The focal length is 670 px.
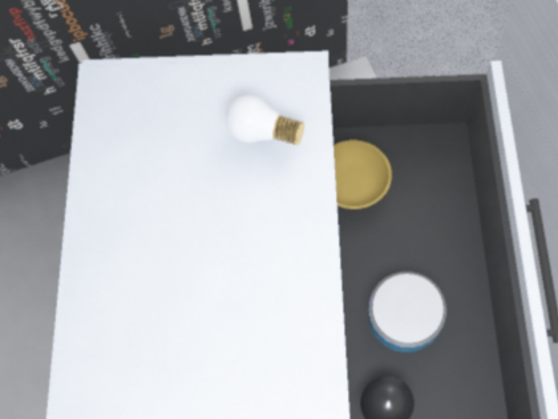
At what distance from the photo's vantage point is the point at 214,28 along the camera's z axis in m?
1.204

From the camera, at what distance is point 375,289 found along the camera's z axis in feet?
2.391

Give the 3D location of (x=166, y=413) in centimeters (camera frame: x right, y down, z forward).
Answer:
(-9.9, 18.1, 60.3)

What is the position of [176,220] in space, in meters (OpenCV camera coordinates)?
(-0.100, 0.011, 0.677)

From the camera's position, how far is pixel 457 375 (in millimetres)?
714

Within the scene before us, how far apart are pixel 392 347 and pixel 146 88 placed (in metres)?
0.384

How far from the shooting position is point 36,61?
1141mm

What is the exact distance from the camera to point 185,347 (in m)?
0.625

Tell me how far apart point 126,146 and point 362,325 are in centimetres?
31.6

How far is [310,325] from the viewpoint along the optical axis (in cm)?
62.3

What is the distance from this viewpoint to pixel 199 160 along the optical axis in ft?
2.302

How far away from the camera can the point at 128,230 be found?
67.7cm
